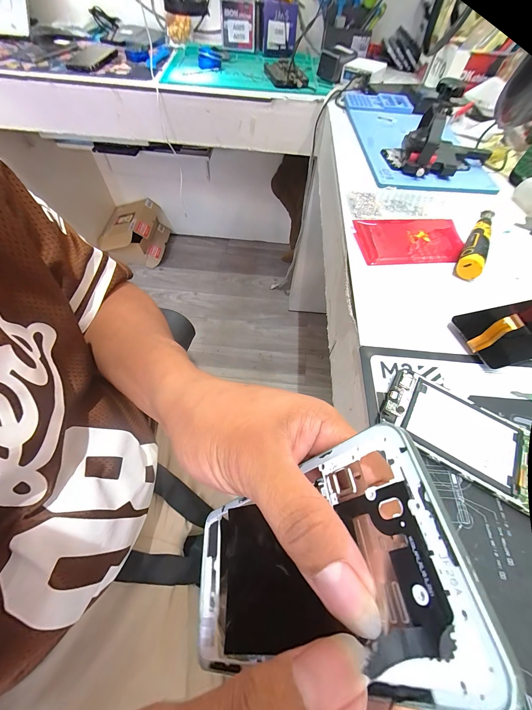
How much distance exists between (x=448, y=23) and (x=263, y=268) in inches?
39.82

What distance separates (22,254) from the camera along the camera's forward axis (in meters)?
0.17

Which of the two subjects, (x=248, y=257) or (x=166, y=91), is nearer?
(x=166, y=91)

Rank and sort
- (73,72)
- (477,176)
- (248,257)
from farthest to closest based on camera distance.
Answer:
(248,257), (73,72), (477,176)

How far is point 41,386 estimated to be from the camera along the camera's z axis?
0.18 meters

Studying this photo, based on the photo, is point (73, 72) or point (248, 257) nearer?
point (73, 72)

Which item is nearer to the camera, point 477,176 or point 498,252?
point 498,252

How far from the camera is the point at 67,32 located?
0.70m

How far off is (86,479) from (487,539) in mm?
329

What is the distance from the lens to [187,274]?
1.39m

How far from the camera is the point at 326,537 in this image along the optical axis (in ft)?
0.30

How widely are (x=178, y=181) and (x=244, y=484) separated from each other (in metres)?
1.36

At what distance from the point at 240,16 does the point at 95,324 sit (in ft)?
2.88

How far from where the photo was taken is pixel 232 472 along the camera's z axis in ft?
0.37

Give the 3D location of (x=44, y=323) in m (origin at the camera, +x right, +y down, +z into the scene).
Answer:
(-0.172, -0.024, 0.206)

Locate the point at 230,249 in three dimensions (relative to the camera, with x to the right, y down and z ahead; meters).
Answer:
(-0.202, -0.602, 1.514)

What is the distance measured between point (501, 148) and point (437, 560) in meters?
0.74

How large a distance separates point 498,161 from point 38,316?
0.81 m

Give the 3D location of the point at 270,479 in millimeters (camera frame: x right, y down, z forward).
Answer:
(2, 49, 104)

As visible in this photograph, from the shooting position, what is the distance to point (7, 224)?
0.16 meters

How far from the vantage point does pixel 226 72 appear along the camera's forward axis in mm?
654

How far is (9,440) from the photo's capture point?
0.536 ft

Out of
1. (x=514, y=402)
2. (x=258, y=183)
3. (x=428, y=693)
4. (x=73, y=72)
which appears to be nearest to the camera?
(x=428, y=693)
